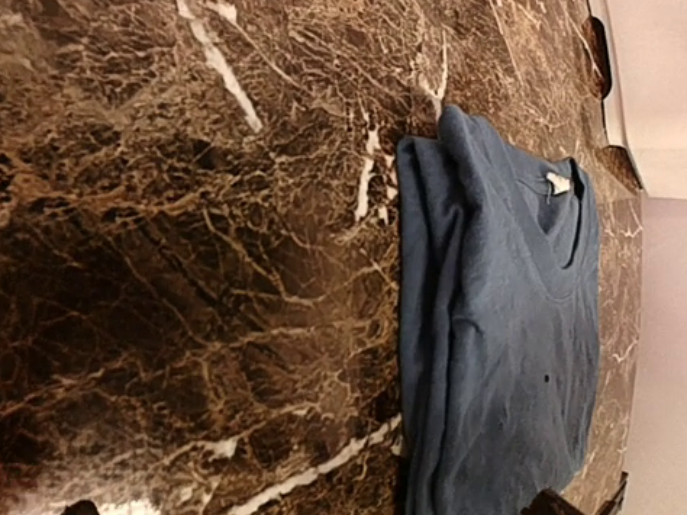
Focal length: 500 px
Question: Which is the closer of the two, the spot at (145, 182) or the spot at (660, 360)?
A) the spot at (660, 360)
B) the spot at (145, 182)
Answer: B

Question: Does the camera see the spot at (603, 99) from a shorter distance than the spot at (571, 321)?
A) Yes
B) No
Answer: B

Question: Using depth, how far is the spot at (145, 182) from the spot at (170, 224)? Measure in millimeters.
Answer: 14 millimetres

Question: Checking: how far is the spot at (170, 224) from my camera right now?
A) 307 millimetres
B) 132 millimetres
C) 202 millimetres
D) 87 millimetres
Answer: B

